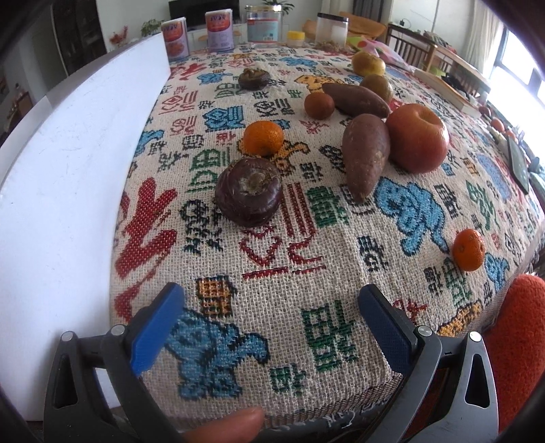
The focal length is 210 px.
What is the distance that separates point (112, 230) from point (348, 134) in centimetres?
19.3

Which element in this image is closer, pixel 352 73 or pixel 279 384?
pixel 279 384

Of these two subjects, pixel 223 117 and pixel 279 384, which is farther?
pixel 223 117

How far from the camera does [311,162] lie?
0.162m

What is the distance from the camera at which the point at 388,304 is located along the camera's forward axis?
83mm

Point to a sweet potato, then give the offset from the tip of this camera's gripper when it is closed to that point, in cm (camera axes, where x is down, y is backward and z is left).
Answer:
[364,157], offset (-8.1, 0.4, -6.4)

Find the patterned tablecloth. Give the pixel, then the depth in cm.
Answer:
(306, 272), 11.9 cm

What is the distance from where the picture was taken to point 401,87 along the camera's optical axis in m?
0.301

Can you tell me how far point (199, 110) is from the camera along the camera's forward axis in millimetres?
212

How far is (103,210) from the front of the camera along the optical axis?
0.380 feet

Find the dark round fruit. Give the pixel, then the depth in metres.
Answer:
[248,190], 0.121 metres

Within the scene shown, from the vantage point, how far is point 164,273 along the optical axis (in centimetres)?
11.6

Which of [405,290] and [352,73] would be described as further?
[352,73]

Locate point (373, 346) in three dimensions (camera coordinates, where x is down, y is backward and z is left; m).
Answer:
(0.068, -0.094, -0.059)

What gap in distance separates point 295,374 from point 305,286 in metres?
0.051

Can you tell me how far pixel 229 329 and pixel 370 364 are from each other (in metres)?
0.082

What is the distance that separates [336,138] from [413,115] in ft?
0.262

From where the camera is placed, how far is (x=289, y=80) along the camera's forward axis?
0.846 feet

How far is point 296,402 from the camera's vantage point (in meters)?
0.081

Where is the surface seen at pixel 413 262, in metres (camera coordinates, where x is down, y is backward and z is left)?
(0.025, -0.118, -0.098)
